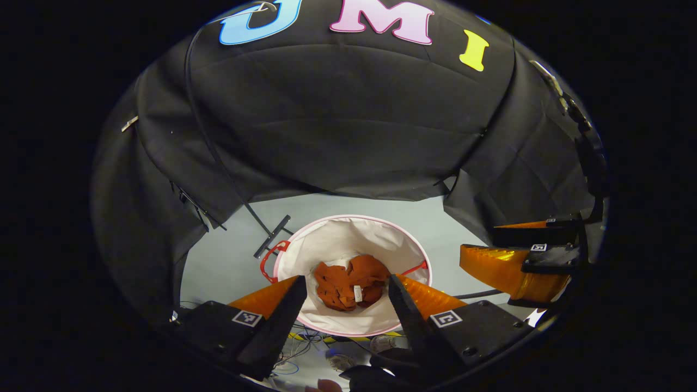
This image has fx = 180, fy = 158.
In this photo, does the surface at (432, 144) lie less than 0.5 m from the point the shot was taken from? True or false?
false
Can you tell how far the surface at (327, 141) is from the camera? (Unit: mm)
641
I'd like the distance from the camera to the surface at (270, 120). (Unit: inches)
20.4
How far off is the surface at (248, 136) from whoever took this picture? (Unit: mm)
556
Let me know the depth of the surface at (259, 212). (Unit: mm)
998
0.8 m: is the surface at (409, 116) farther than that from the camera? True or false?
false
